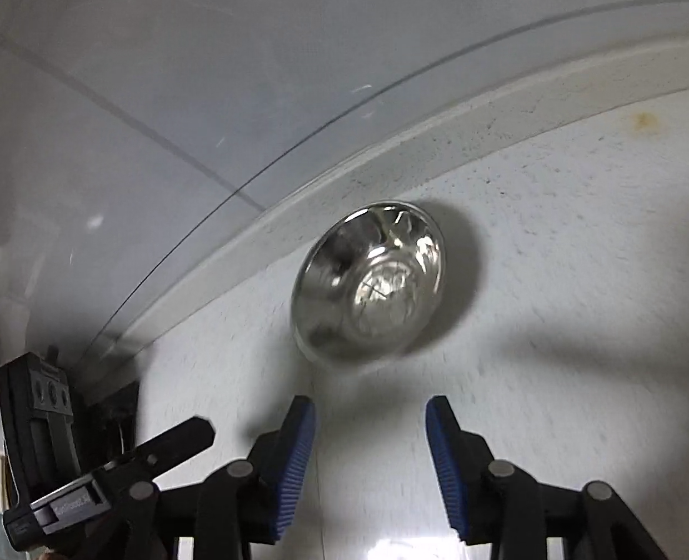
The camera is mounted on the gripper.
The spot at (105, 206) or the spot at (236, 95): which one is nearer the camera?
The spot at (236, 95)
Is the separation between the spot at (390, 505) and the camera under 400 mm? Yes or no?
Yes
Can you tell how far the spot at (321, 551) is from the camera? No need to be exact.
About 203 mm
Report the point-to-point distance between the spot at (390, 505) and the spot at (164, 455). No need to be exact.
About 149 mm
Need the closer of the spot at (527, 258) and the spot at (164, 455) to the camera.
The spot at (164, 455)
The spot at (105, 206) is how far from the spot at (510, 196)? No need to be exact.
About 386 mm
